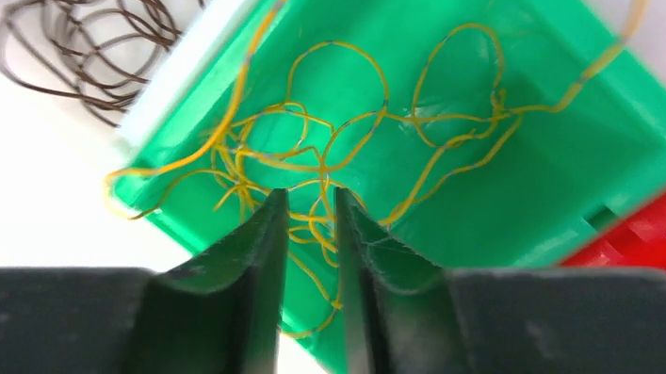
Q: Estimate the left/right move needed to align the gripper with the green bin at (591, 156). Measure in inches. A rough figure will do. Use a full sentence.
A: The lateral move that lines the hand up with the green bin at (591, 156) is 3 inches right.
